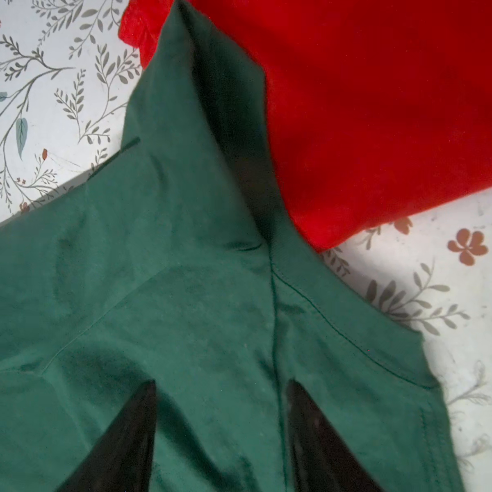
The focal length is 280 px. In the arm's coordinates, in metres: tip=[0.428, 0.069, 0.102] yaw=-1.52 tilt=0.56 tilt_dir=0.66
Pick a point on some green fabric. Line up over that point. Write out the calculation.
Green fabric: pixel (162, 279)
Spot straight below the gripper: (261, 327)
Offset right in the picture ≈ -0.063 m
Offset up in the picture ≈ 0.025 m
Picture right, in the arm's axes = (cos(yaw), sin(yaw)) = (cos(-1.52), sin(-1.52)) = (0.051, -0.999)
Picture up, in the arm's axes = (-sin(yaw), cos(yaw)) = (0.999, 0.051)
Move = offset right × picture right + offset up × picture up = -0.063 × (0.051, -0.999) + 0.025 × (0.999, 0.051) = (0.022, 0.064) m
Target = tip + move = (0.428, 0.069) + (0.022, 0.064) = (0.450, 0.133) m
Length of the move = √(0.022² + 0.064²) = 0.068 m
Lined up before the move (within 0.02 m)? 0.068 ≥ 0.02, so no
